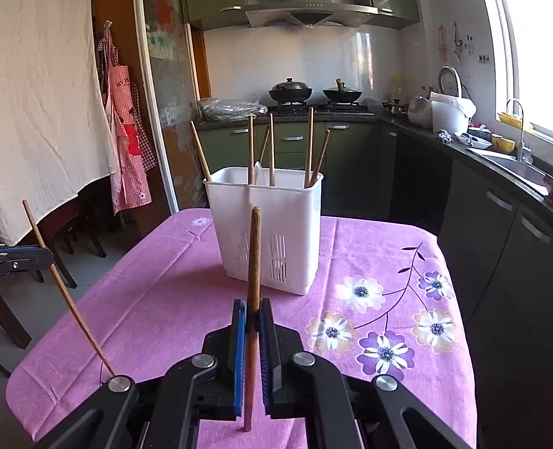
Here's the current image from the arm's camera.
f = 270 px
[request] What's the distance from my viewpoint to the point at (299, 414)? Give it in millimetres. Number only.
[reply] 65
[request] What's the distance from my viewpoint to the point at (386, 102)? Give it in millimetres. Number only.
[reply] 1921
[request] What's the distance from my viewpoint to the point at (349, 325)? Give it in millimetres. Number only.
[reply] 307
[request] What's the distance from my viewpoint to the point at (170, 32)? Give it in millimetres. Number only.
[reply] 1278
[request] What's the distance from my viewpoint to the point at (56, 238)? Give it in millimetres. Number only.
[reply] 1372
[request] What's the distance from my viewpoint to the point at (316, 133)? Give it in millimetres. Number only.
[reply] 1745
